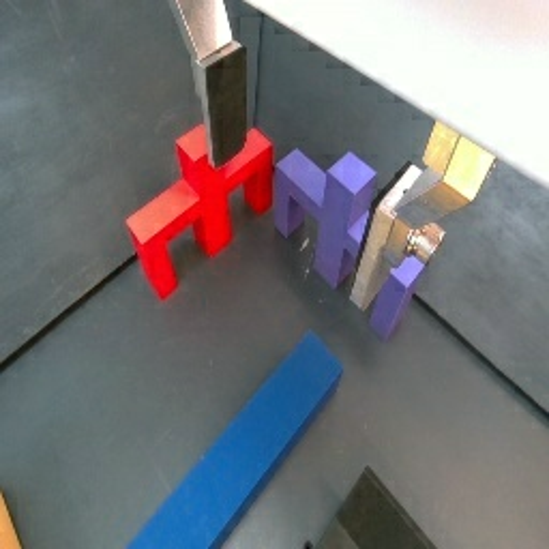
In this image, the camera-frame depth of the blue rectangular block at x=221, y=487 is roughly 9.1 inches.
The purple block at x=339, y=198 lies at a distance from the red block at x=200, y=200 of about 5.1 inches.
